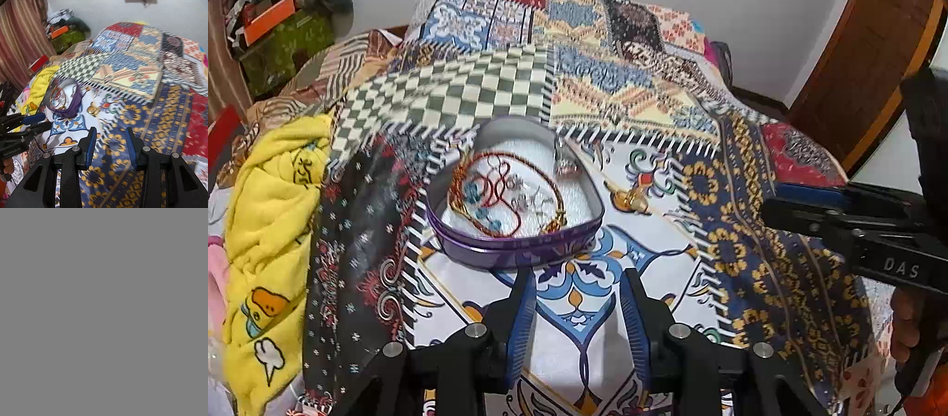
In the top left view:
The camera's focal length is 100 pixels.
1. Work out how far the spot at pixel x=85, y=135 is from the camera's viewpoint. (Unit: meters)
About 0.188 meters
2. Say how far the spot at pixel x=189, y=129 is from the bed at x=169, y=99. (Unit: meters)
About 0.079 meters
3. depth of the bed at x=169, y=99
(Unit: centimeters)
About 17.3 centimeters
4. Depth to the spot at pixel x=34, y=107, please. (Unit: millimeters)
About 412 millimeters
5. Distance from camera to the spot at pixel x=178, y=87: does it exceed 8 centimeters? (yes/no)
Yes
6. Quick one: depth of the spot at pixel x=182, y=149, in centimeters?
About 12.0 centimeters
